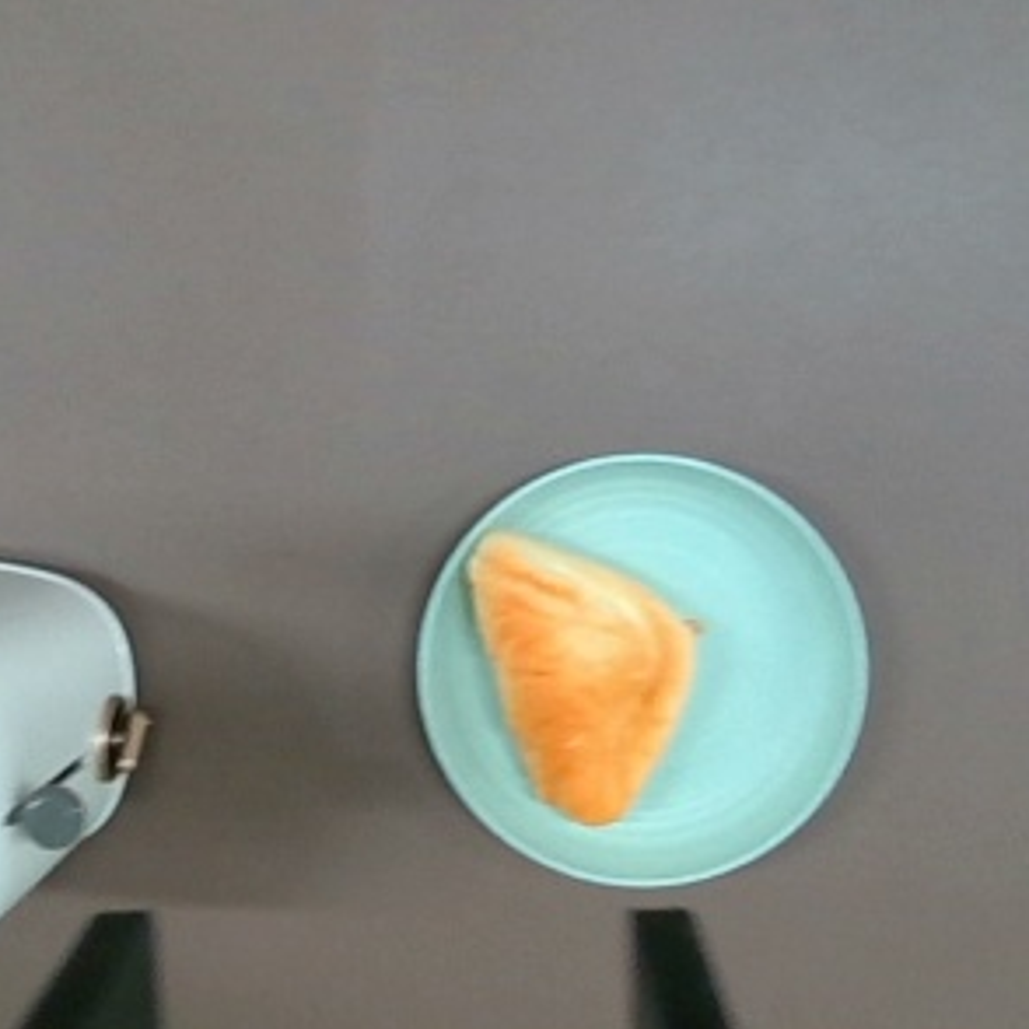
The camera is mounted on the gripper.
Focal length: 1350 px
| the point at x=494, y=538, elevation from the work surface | 2.6 cm |
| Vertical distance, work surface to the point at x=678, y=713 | 2.2 cm |
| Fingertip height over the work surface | 47.5 cm |
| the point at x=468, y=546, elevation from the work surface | 2.1 cm |
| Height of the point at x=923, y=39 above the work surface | 0.0 cm |
